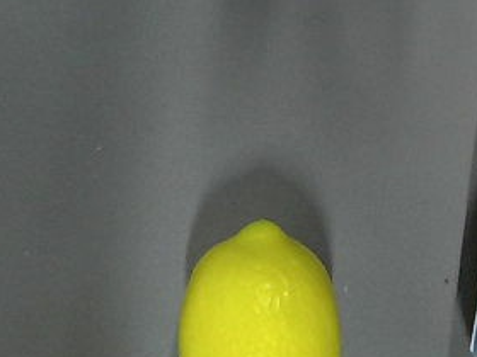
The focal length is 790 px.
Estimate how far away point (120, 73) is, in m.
0.35
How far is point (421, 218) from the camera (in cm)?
35.6
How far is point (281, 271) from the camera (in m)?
0.30
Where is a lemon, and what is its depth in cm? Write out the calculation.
Location: (258, 317)
Edge pixels: (179, 341), (339, 341)
Span in pixels = 339 − 179 = 160 px
Real span ≈ 6.2 cm
Depth = focal length × real span ÷ span in pixels = 790 × 6.2 ÷ 160 = 30.6 cm
